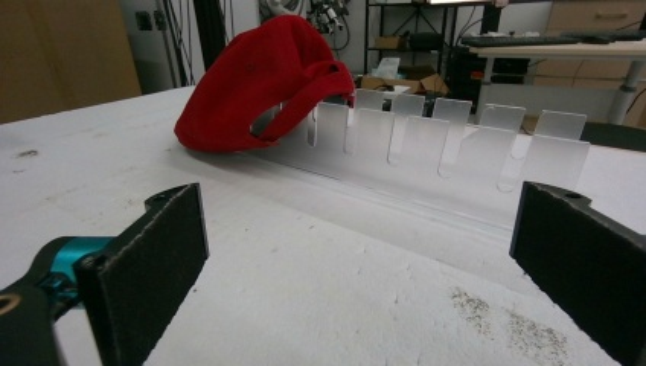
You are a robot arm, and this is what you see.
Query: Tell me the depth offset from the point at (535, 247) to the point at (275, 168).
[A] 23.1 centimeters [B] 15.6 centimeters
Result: [A]
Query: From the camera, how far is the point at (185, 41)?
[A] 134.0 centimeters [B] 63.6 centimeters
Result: [A]
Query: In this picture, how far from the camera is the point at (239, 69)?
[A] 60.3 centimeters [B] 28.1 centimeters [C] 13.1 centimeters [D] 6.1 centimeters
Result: [B]
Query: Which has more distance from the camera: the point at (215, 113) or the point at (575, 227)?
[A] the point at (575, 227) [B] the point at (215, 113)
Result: [B]
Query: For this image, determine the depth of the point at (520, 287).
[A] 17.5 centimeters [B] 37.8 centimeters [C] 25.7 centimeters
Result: [A]
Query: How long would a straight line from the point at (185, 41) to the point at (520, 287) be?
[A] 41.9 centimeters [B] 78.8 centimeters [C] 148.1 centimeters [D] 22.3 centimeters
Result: [C]
